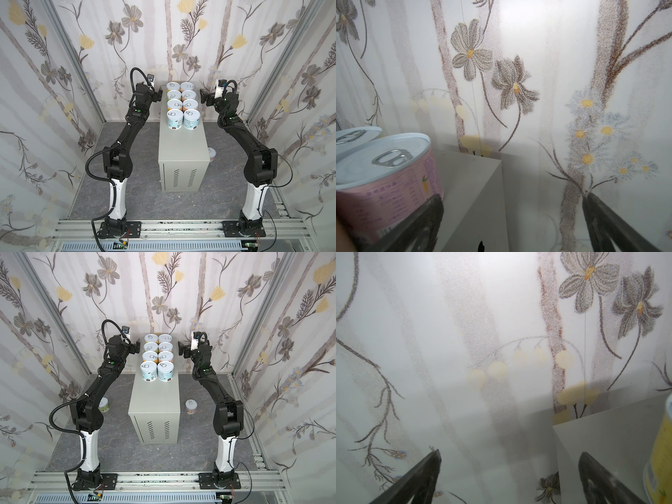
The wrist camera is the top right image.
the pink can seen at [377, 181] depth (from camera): 0.104 m
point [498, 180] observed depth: 0.209 m
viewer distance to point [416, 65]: 0.340 m
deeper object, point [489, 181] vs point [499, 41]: Point [499, 41]
